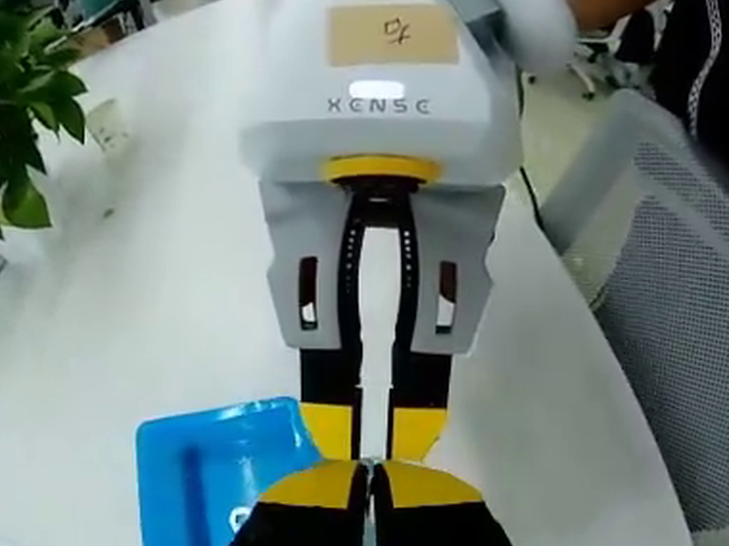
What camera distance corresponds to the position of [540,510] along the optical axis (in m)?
0.218

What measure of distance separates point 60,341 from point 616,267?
1.867ft

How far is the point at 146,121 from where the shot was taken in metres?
0.612

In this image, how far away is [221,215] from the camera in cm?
42.5

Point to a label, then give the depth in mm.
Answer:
(392, 35), 71 mm

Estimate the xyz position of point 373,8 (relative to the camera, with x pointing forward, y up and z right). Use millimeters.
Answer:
(71, 55, 2)

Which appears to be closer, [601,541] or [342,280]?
[342,280]

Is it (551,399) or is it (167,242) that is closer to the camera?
(551,399)

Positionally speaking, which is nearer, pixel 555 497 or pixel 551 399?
pixel 555 497

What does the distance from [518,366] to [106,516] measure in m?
0.356

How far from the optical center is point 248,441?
26.7 cm

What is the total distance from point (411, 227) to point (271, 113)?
0.076 m

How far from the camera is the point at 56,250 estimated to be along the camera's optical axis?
442 millimetres

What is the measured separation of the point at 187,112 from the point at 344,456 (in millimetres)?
641

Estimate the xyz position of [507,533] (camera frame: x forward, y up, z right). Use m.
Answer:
(0.214, -0.171, 0.094)

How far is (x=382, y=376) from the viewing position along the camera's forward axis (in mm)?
295

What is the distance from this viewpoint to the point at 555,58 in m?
0.078

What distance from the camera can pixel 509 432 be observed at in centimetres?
25.6
